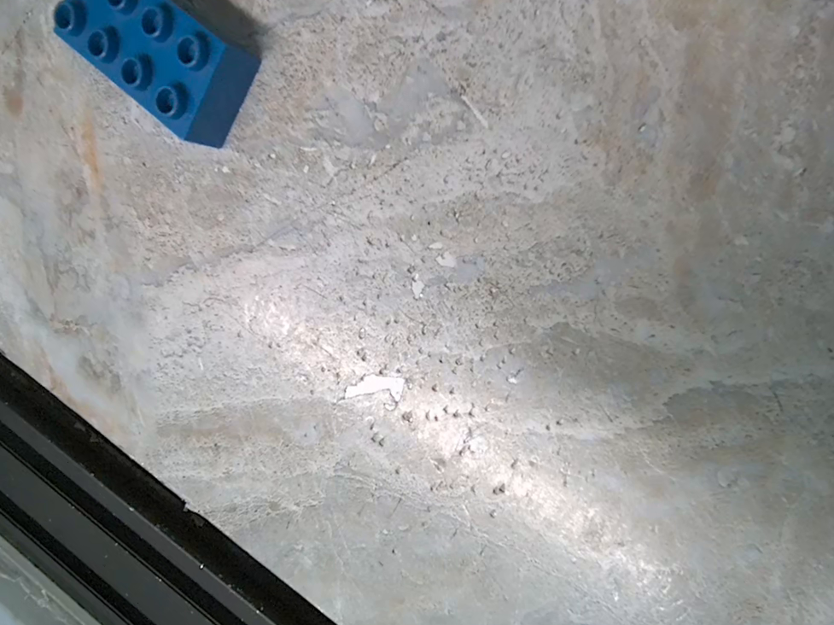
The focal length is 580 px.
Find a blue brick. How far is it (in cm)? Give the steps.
Pixel: (172, 64)
Edge pixels: (121, 88), (180, 7)
Size in pixels = sqrt((180 - 121)^2 + (88 - 7)^2) = 100 px
True size: about 3.0 cm
Depth = focal length * true size / size in pixels = 580 * 3.0 / 100 = 17.4 cm
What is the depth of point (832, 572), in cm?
16.1
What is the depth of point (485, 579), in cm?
19.5
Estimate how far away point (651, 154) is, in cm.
16.0
